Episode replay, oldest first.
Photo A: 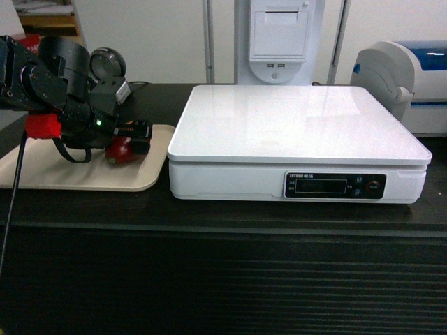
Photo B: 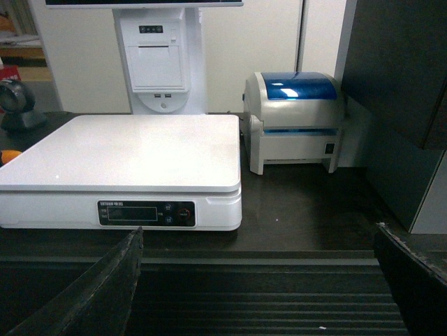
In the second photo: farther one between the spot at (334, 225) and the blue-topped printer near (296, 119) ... the blue-topped printer near (296, 119)
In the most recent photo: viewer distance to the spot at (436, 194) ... 14.4 in
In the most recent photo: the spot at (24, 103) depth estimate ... 29.7 in
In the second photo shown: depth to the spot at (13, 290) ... 16.3 in
